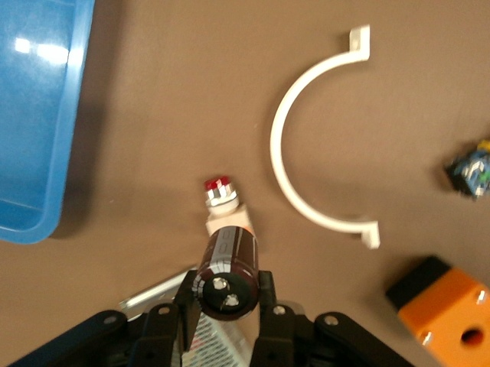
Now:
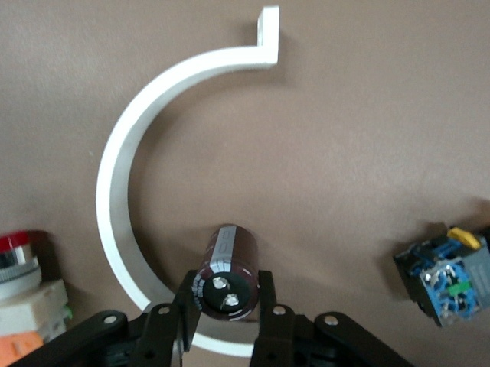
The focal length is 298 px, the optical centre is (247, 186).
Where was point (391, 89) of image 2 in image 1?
[435, 60]
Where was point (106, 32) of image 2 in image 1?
[258, 52]
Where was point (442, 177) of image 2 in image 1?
[472, 112]
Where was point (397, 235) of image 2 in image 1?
[444, 152]
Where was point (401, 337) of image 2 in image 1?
[450, 217]
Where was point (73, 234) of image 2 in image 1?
[248, 175]
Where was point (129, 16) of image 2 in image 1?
[271, 40]
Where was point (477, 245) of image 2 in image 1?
out of view
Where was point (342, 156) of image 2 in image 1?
[406, 107]
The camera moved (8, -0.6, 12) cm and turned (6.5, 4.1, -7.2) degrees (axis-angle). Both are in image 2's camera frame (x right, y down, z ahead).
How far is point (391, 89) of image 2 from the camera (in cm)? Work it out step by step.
Same point in image 1: (435, 60)
Lens distortion: small
Corrected for the turn = (435, 60) rotated by (-6.5, -4.1, 7.2) degrees = (412, 123)
Parallax in y = 123 - 89 = 34 px
Pixels from centre = 123 - 186 = -63 px
Depth = (focal length * move down - pixels from centre * move ahead) / parallax = (298 * (-0.6) - (-63) * 12) / 34 = (-178.8 - (-756)) / 34 = 577.2 / 34 = 17.0 cm
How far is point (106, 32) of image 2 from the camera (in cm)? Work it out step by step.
Same point in image 1: (258, 52)
Lens distortion: small
Corrected for the turn = (258, 52) rotated by (-6.5, -4.1, 7.2) degrees = (251, 92)
Parallax in x = 251 - 106 = 145 px
Pixels from centre = 251 - 247 = 4 px
Depth = (focal length * move right - pixels from centre * move ahead) / parallax = (298 * 8 - 4 * 12) / 145 = (2384 - 48) / 145 = 2336 / 145 = 16.1 cm
